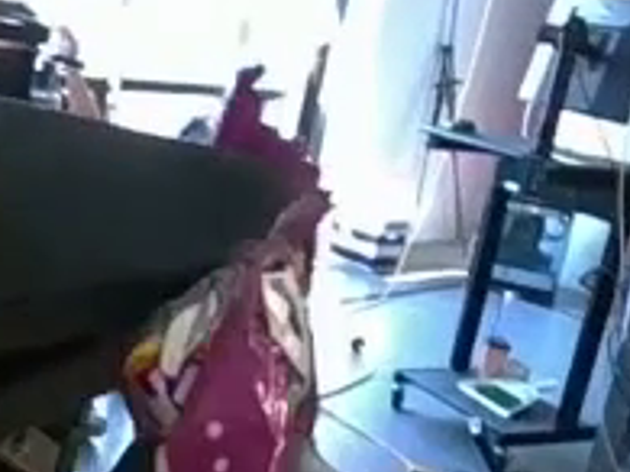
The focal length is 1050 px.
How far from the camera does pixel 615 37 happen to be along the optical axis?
3.403m

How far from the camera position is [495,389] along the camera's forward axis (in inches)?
158.35

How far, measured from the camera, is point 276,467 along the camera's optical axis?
9.1cm

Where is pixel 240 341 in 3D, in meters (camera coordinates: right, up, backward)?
(-0.007, -0.009, -0.094)

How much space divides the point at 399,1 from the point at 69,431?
5160 millimetres

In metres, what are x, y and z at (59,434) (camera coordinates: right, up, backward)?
(-0.050, -0.039, -0.200)

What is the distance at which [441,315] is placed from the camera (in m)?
4.787

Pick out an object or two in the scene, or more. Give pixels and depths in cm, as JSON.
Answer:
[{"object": "packet", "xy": [231, 441], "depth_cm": 8.9}]

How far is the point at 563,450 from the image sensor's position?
3.843 m

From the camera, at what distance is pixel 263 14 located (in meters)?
5.053

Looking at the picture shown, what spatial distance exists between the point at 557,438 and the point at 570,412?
9.7 centimetres

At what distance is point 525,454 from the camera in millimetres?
3771

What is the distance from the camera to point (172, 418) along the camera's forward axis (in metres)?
0.090
